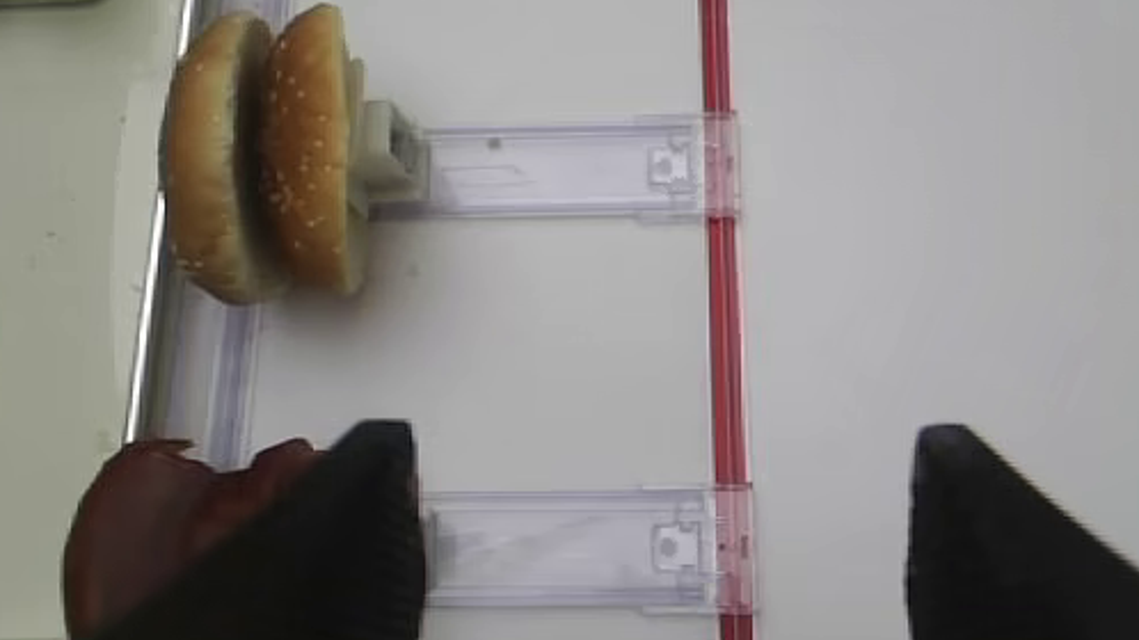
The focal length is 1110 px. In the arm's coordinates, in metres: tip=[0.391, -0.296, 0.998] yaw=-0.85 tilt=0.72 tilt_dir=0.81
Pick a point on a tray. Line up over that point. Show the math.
Tray: pixel (44, 97)
Going straight down, the gripper lands at: (712, 562)
Offset right in the picture ≈ -0.241 m
Offset up in the picture ≈ 0.160 m
Picture right, in the arm's axes = (cos(yaw), sin(yaw)) = (cos(-0.85), sin(-0.85)) = (0.660, -0.751)
Picture up, in the arm's axes = (-sin(yaw), cos(yaw)) = (0.751, 0.660)
Move = offset right * picture right + offset up * picture up = -0.241 * (0.660, -0.751) + 0.160 * (0.751, 0.660) = (-0.039, 0.287) m
New position = tip + move = (0.391, -0.296) + (-0.039, 0.287) = (0.352, -0.009) m
Length of the move = sqrt((-0.039)^2 + 0.287^2) = 0.290 m
Lined up before moving (within 0.02 m)? 0.290 >= 0.02, so no
